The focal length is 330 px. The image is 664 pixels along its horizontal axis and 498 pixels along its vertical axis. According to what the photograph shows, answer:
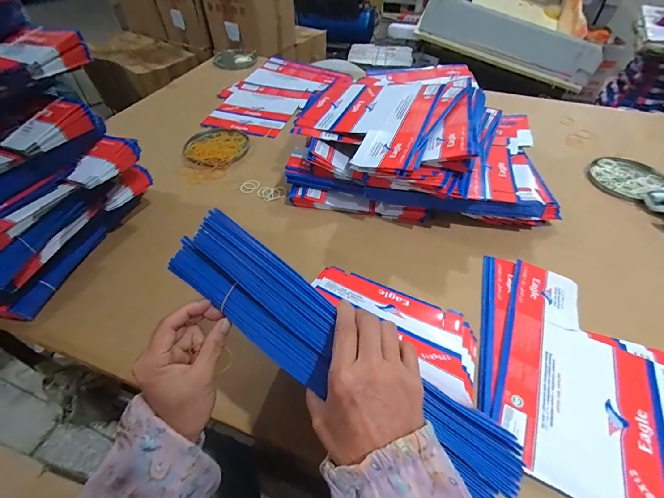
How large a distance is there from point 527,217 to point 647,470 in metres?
0.415

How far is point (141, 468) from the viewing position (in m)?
0.277

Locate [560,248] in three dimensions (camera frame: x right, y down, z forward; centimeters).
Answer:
(45.7, -0.1, 65.1)

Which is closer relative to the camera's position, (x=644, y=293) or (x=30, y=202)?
(x=30, y=202)

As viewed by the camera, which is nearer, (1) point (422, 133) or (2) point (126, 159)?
(2) point (126, 159)

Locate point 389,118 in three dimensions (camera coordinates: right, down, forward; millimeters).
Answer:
(120, -275, 688)

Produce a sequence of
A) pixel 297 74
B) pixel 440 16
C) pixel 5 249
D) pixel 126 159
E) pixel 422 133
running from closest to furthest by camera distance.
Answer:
1. pixel 5 249
2. pixel 126 159
3. pixel 422 133
4. pixel 297 74
5. pixel 440 16

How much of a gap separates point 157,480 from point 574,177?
37.71 inches

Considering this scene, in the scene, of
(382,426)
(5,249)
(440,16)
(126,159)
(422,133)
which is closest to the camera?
(382,426)

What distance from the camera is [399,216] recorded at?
0.696 meters

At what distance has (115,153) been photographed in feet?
1.837

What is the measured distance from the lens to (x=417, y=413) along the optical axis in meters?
0.249

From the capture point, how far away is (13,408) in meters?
1.025

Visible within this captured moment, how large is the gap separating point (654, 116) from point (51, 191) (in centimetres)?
146.3

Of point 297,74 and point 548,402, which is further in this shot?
point 297,74

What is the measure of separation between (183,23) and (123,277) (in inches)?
70.50

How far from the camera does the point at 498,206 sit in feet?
2.063

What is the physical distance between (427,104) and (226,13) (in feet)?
4.959

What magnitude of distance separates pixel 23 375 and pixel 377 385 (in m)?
1.378

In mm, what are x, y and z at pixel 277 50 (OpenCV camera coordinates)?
(-302, -1093, 1801)

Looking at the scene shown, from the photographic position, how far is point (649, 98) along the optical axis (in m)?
1.839

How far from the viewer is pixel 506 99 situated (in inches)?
40.80

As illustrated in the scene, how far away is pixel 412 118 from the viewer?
678mm
